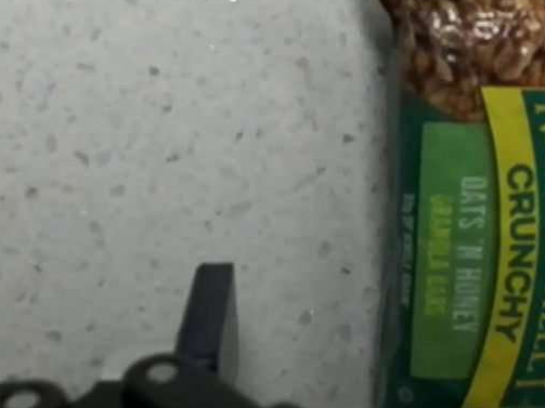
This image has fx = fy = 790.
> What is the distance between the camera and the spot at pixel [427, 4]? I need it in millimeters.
Depth: 147 mm.
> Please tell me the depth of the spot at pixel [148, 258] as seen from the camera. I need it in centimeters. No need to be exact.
Looks like 18 cm.
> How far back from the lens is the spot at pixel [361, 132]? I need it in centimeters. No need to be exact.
That's 17 cm.
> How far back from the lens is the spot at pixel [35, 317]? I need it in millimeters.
Maybe 184 mm.
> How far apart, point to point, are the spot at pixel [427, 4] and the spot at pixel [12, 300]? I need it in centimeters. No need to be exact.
Best guess: 11 cm.
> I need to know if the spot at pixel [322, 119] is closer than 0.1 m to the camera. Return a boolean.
False
